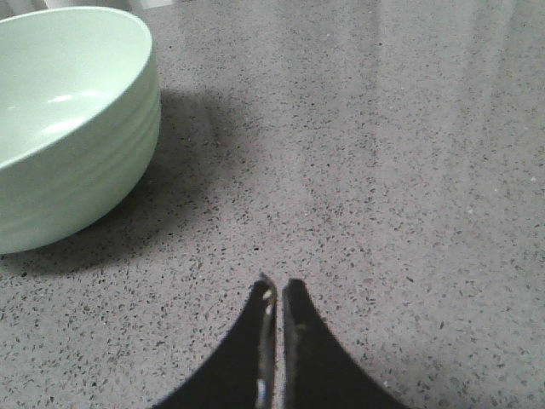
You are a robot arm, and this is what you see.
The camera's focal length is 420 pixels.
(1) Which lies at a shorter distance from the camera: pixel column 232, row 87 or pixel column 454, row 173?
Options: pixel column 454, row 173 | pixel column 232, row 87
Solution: pixel column 454, row 173
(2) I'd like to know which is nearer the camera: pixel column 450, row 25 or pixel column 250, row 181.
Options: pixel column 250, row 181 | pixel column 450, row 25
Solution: pixel column 250, row 181
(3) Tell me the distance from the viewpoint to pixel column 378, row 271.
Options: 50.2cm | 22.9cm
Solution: 22.9cm
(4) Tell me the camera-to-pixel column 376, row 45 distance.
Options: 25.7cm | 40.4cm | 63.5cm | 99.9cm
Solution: 40.4cm
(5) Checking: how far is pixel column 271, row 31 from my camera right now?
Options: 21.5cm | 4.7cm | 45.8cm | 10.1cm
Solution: 45.8cm
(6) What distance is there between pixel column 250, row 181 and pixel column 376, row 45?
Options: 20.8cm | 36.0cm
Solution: 20.8cm
